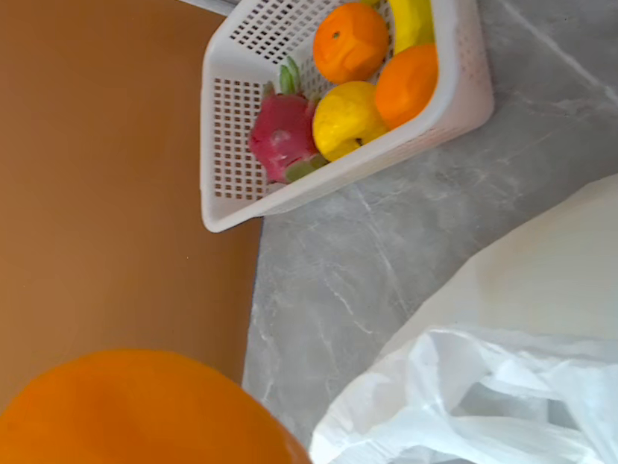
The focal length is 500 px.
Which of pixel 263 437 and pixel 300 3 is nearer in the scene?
pixel 263 437

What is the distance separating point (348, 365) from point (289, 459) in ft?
1.66

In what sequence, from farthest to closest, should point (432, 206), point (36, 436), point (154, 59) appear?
point (154, 59) > point (432, 206) > point (36, 436)

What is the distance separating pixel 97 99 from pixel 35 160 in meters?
0.12

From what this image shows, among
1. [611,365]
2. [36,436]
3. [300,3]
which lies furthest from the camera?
[300,3]

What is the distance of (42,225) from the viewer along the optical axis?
22.67 inches

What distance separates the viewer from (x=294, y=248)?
66.0 centimetres

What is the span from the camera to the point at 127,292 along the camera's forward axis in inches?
25.66

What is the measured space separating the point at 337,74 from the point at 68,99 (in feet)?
1.09

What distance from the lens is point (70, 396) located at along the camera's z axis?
7.0 centimetres

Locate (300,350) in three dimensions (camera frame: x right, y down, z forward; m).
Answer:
(-0.017, 0.130, 0.630)

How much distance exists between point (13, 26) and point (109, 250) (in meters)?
0.30

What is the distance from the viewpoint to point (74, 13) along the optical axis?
1.956 ft

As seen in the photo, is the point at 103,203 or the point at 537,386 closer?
the point at 537,386

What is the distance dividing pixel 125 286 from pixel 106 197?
11.8 cm

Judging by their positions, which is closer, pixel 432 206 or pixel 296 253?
pixel 432 206

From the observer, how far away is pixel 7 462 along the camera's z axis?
6.0 cm

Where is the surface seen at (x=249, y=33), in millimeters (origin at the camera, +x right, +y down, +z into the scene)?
(-79, -243, 662)

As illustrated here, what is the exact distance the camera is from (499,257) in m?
0.38

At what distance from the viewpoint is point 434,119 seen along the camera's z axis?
39.4 centimetres

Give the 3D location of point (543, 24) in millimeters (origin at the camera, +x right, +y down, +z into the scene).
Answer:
(168, -152, 468)

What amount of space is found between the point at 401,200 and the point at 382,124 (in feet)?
0.25

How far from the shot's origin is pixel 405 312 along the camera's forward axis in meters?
0.53
